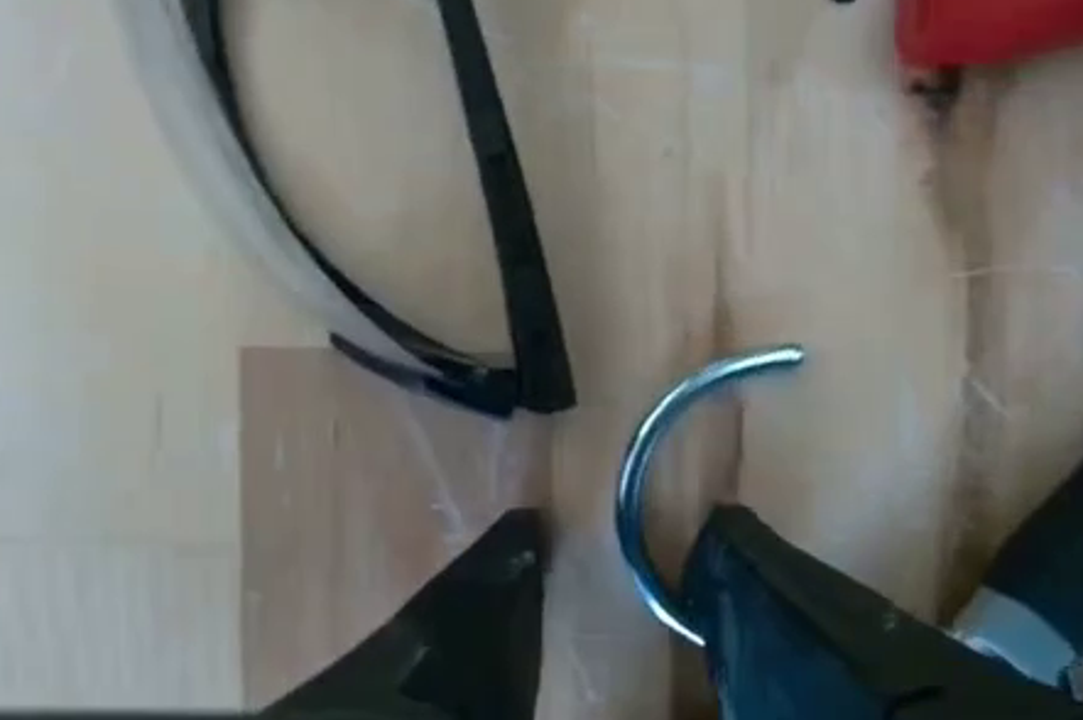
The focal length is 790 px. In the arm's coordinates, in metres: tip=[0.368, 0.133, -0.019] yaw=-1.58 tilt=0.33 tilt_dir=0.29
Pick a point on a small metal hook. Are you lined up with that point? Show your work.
Small metal hook: at (633, 493)
Going straight down, the gripper lands at: (615, 551)
Offset right in the picture ≈ 0.002 m
Offset up in the picture ≈ 0.010 m
Picture right, in the arm's axes = (cos(yaw), sin(yaw)) = (cos(-1.58), sin(-1.58)) = (-0.009, -1.000)
Picture up, in the arm's axes = (-sin(yaw), cos(yaw)) = (1.000, -0.009)
Move = offset right × picture right + offset up × picture up = 0.002 × (-0.009, -1.000) + 0.010 × (1.000, -0.009) = (0.010, -0.002) m
Target = tip + move = (0.368, 0.133) + (0.010, -0.002) = (0.378, 0.131) m
Distance to move = √(0.010² + (-0.002)²) = 0.010 m
Lined up (within 0.02 m)? 0.010 < 0.02, so yes
